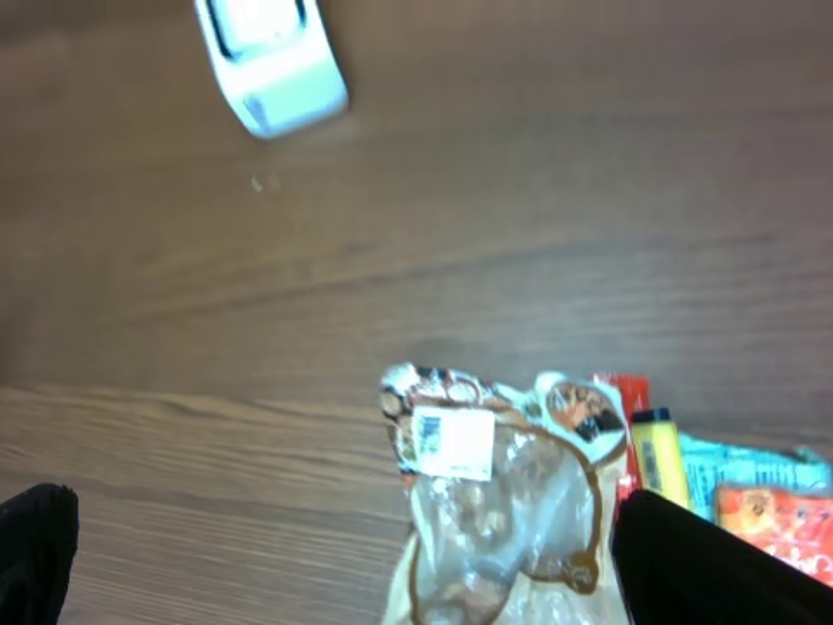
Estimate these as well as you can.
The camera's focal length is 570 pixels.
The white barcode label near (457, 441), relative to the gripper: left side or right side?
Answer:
right
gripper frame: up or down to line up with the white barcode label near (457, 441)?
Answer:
down
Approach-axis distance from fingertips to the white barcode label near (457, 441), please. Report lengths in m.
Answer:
0.203
